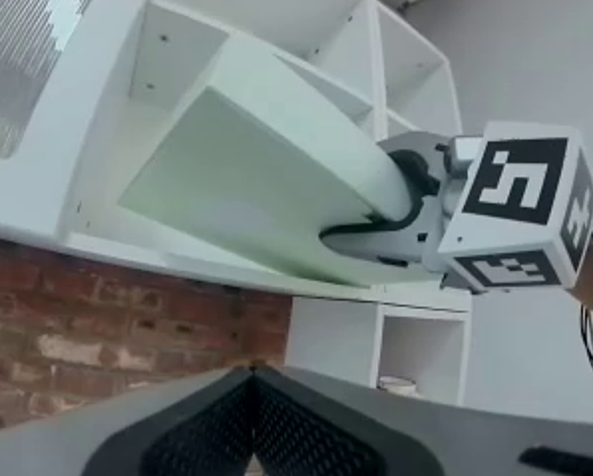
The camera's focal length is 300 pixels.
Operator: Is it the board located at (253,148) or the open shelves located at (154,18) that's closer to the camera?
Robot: the board
